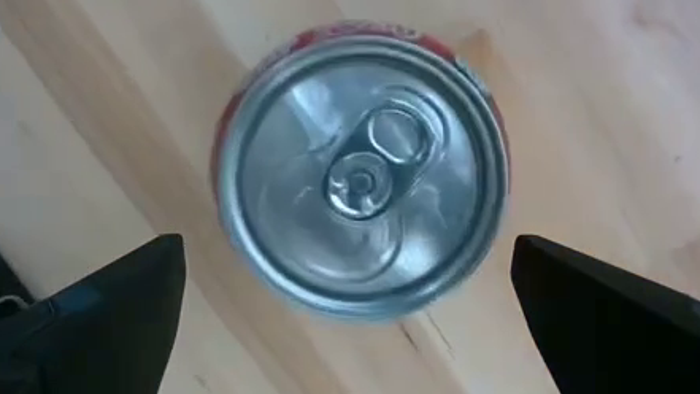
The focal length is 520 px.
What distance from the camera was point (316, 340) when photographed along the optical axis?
0.773 feet

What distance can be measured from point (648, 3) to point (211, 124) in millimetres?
186

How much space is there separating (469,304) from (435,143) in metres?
0.150

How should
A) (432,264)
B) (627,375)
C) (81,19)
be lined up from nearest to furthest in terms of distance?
(627,375) → (432,264) → (81,19)

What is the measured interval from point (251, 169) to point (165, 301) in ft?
0.094

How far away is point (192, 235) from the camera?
226 mm

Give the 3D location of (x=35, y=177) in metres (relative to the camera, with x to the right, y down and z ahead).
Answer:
(-0.142, -0.009, 0.222)

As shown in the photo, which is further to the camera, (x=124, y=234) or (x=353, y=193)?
(x=124, y=234)

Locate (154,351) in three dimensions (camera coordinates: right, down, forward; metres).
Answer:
(-0.034, 0.027, 0.088)

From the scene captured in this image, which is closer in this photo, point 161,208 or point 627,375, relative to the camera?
point 627,375

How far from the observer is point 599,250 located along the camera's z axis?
22.8cm

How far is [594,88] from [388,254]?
0.523 ft

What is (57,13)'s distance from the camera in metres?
0.211

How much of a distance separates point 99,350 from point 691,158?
0.772ft

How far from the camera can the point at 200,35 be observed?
213 millimetres

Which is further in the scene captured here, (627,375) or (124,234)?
(124,234)

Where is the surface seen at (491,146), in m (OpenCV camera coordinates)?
(0.026, -0.010, 0.099)

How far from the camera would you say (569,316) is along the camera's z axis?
0.301 ft

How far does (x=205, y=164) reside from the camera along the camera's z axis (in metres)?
0.221

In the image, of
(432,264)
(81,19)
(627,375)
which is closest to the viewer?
(627,375)

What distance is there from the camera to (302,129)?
97 mm

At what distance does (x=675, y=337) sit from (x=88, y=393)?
3.04 inches

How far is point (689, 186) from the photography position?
22.4 centimetres
